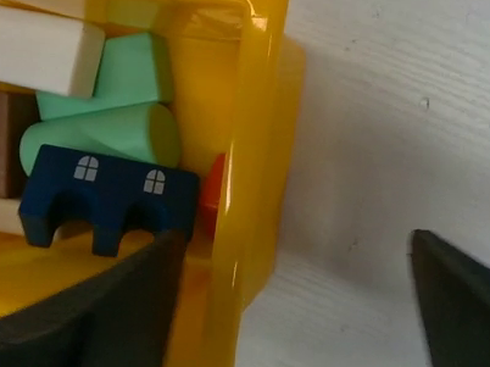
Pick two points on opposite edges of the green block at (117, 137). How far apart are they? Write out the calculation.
Real span ≈ 6.4 cm
Endpoints: (21, 142), (178, 134)
Apparent span = √((178 − 21)² + (142 − 134)²) = 157 px
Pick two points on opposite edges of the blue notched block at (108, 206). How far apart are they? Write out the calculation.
Real span ≈ 6.4 cm
Endpoints: (25, 192), (194, 222)
Apparent span = √((194 − 25)² + (222 − 192)²) = 172 px
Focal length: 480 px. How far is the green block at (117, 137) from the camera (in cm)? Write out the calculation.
Distance from the camera = focal length × real span / apparent span = 480 × 6.4 / 157 = 19.6 cm
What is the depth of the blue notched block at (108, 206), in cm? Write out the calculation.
Distance from the camera = focal length × real span / apparent span = 480 × 6.4 / 172 = 17.9 cm
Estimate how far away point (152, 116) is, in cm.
18.7
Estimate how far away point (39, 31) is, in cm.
18.5
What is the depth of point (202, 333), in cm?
13.7
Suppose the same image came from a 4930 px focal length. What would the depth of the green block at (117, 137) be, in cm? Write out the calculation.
Distance from the camera = focal length × real span / apparent span = 4930 × 6.4 / 157 = 201.0 cm
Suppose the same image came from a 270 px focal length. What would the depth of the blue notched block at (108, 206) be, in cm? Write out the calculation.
Distance from the camera = focal length × real span / apparent span = 270 × 6.4 / 172 = 10.0 cm
